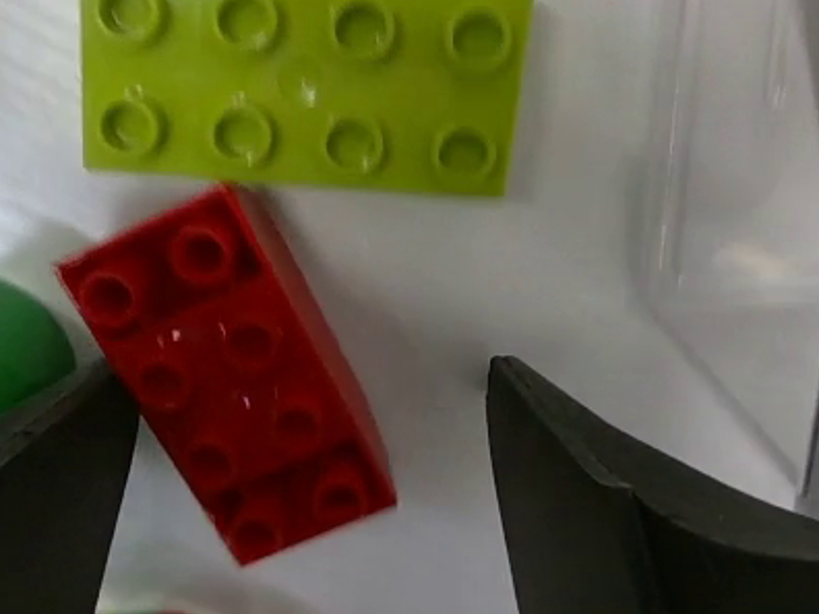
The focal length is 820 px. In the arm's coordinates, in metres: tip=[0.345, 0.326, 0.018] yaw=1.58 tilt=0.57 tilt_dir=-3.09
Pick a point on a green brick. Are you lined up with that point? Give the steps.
Green brick: at (228, 69)
Going straight down, the gripper lands at: (308, 373)
Offset right in the image ≈ -0.009 m
Offset up in the image ≈ 0.056 m
Image right, in the arm's axes = (cos(yaw), sin(yaw)) = (cos(1.58), sin(1.58)) = (-0.009, 1.000)
Image up, in the arm's axes = (-sin(yaw), cos(yaw)) = (-1.000, -0.009)
Move = offset right · image right + offset up · image up = -0.009 · (-0.009, 1.000) + 0.056 · (-1.000, -0.009) = (-0.056, -0.010) m
Target = tip + move = (0.345, 0.326) + (-0.056, -0.010) = (0.289, 0.316) m
Length of the move = √((-0.056)² + (-0.010)²) = 0.057 m
Lined up (within 0.02 m)? 0.057 ≥ 0.02, so no
